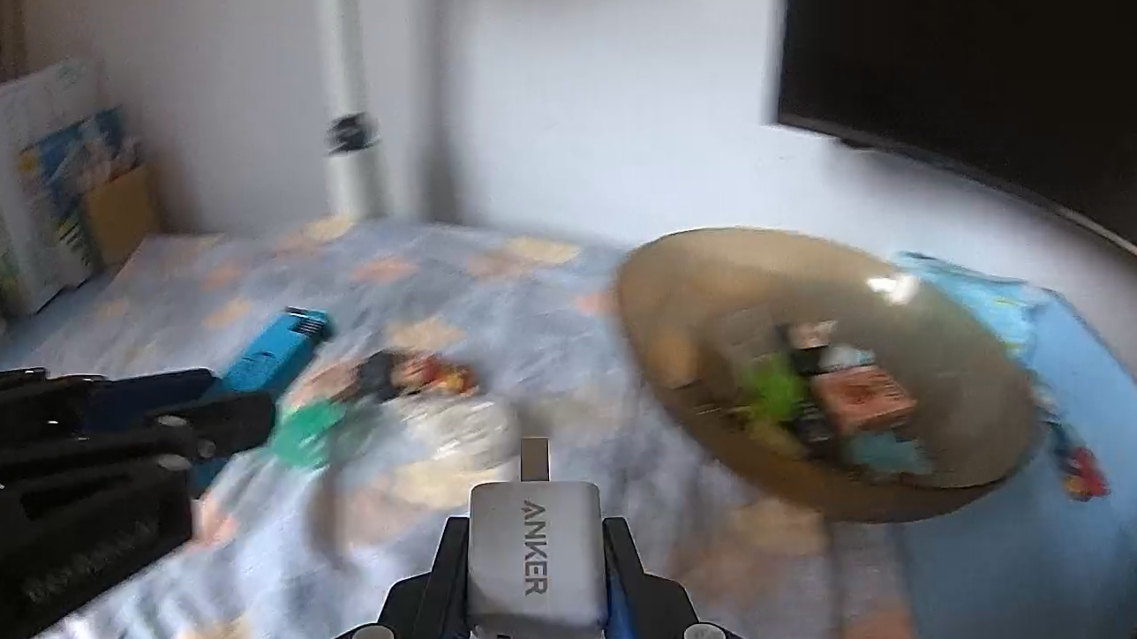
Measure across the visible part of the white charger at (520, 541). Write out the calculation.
Actual size ≈ 2.6 cm
Edges: (468, 541), (603, 541)
Size in the image = 603 − 468 = 135 px
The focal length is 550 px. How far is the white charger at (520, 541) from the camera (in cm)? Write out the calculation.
Distance = focal length × actual size / size in the image = 550 × 2.6 / 135 = 10.6 cm
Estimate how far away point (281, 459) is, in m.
0.289
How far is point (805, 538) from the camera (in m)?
0.236
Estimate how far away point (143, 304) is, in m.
0.455
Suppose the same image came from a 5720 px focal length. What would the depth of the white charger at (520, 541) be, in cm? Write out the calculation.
Distance = focal length × actual size / size in the image = 5720 × 2.6 / 135 = 110.2 cm
